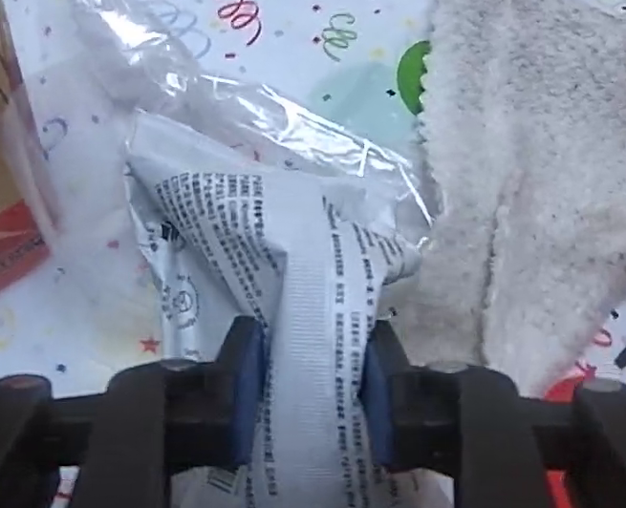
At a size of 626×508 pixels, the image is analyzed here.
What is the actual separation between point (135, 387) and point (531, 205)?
0.646 feet

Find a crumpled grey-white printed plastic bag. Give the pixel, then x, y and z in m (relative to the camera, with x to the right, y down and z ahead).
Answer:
(291, 271), at (-0.004, 0.003, 0.139)

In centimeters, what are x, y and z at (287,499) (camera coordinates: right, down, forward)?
(-0.5, 4.9, 13.6)

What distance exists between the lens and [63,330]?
21.5 centimetres

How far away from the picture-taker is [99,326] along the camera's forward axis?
0.715 ft

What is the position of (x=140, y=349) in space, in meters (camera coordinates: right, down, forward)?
(-0.053, 0.030, 0.216)

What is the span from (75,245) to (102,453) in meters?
0.17

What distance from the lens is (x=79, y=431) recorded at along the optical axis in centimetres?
8.9

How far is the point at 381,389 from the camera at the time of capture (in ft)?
0.36

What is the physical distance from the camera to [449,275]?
21.9cm

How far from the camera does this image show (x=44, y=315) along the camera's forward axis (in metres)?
0.22

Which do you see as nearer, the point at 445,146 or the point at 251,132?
the point at 251,132

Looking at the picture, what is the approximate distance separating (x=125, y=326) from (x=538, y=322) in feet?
0.43

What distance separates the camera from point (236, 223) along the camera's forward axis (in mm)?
147

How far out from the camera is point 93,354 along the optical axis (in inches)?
8.38

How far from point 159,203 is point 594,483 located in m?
0.12

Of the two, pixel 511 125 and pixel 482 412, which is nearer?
pixel 482 412

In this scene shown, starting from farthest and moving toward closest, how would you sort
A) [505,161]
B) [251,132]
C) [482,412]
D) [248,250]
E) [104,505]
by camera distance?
[505,161] → [251,132] → [248,250] → [482,412] → [104,505]
